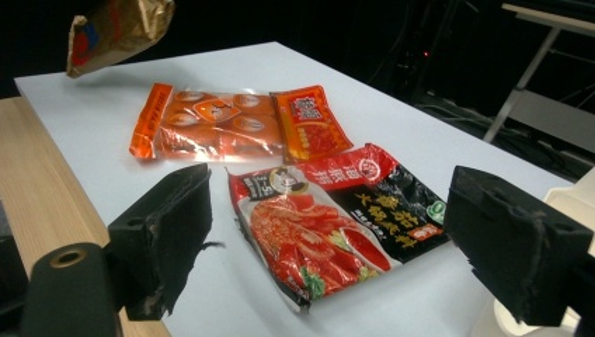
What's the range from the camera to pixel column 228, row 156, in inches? around 14.0 in
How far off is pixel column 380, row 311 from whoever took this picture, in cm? around 24.0 cm
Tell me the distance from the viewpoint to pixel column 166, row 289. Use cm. around 6.9 cm
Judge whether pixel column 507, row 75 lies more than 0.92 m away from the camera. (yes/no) yes
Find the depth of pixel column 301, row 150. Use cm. around 37.4 cm
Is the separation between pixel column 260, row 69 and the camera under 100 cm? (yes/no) yes
